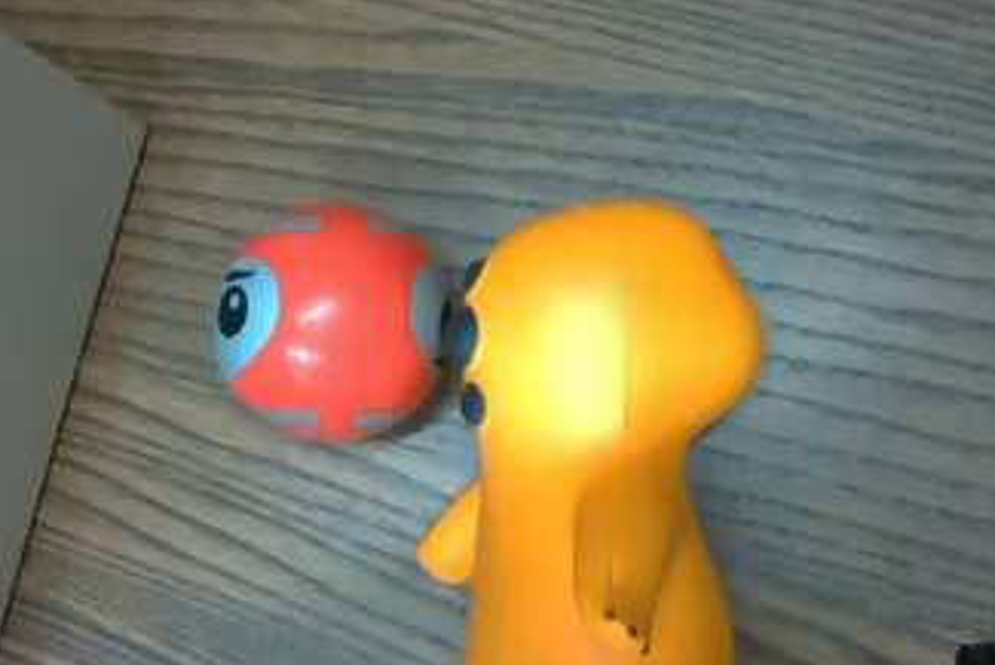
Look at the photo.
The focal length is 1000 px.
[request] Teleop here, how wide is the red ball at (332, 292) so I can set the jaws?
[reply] ~2 inches
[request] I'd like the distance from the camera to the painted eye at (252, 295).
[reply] ~9 inches
